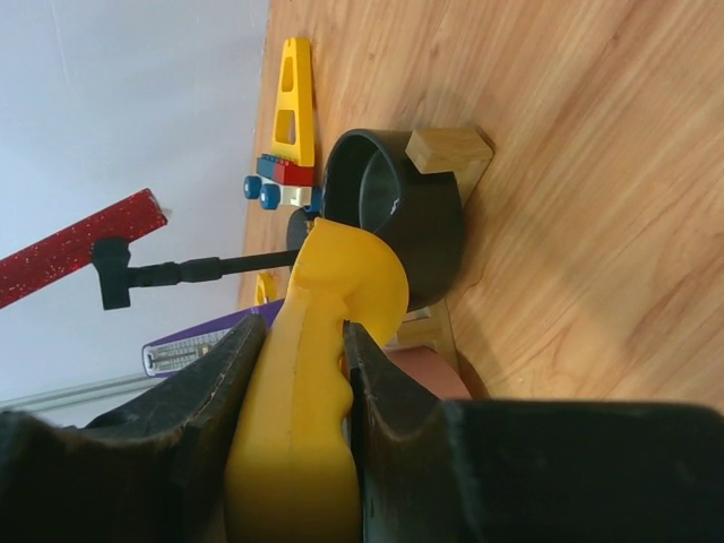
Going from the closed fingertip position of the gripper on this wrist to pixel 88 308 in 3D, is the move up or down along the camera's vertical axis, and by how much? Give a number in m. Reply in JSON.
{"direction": "down", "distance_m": 0.048}

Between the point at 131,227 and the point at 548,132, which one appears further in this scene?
the point at 131,227

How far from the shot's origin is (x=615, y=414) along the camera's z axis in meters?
0.04

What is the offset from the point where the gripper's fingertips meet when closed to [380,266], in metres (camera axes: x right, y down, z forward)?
(0.025, -0.019, 0.039)

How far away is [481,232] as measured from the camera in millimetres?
302

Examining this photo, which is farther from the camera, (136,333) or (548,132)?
(136,333)

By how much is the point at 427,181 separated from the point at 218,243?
2.056 feet

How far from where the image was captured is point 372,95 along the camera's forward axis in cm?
39.0

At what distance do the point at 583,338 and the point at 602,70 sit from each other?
12.4cm

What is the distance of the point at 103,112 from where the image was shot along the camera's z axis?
0.58 metres

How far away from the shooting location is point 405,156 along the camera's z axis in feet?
0.91

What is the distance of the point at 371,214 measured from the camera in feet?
1.21

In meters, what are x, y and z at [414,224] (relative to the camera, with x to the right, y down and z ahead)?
(0.028, -0.026, 0.271)

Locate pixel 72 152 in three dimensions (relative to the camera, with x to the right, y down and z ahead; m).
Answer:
(-0.379, -0.157, 0.604)

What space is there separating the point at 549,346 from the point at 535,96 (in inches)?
5.11

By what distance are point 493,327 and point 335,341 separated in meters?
0.20

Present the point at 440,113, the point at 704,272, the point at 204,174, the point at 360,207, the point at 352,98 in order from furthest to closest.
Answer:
the point at 204,174, the point at 352,98, the point at 360,207, the point at 440,113, the point at 704,272

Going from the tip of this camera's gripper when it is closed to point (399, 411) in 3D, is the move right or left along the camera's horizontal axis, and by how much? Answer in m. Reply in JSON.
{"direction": "right", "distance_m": 0.024}

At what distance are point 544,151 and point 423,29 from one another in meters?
0.13

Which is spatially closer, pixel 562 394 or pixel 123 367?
pixel 562 394

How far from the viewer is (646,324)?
0.22 meters

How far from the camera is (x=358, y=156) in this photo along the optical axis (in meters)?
0.35

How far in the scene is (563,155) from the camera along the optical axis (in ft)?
0.79

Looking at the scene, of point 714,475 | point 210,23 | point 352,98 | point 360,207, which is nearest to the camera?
point 714,475

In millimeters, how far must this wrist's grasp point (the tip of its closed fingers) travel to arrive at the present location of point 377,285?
44

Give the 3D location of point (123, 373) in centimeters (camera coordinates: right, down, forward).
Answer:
(-51.1, 22.0, 100.2)

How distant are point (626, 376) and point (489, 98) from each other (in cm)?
16.1
